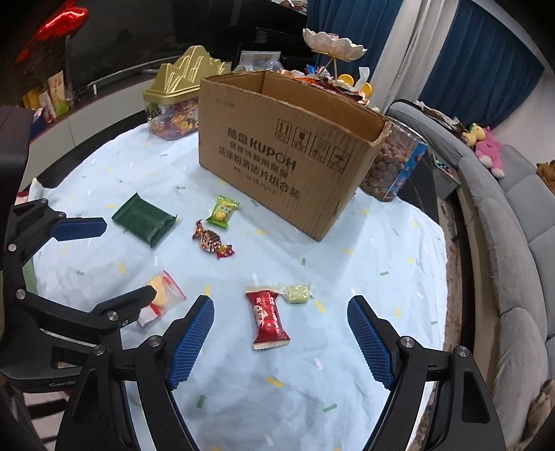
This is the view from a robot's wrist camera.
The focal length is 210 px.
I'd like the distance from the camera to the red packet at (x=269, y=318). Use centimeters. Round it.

The red packet at (x=269, y=318) sits 19 centimeters from the camera.

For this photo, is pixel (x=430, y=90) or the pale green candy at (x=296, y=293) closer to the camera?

Of pixel (x=430, y=90) and the pale green candy at (x=296, y=293), the camera is closer to the pale green candy at (x=296, y=293).

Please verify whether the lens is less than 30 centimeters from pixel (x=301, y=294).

Yes.

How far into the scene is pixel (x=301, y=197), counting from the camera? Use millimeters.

The range from the camera to pixel (x=301, y=197) is 242 millimeters.

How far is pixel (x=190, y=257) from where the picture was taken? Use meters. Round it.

Pixel (x=190, y=257) appears at a camera distance of 0.23 meters.

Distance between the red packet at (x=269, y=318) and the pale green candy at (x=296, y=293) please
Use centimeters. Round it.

Straight-line distance, the red packet at (x=269, y=318) to the pale green candy at (x=296, y=293): 4 centimeters.

